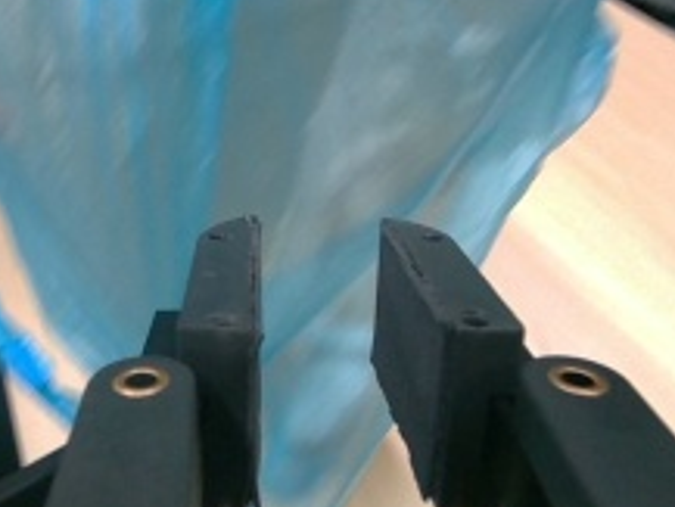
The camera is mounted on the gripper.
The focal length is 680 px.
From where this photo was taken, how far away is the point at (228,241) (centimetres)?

~11.8 centimetres.

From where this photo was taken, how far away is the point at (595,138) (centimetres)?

~53.0 centimetres.

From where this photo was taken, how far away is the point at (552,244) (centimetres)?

~46.0 centimetres.

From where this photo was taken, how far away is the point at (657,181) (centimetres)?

~49.9 centimetres.

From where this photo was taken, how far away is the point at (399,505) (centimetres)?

~34.8 centimetres.

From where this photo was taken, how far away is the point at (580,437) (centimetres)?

~6.7 centimetres.

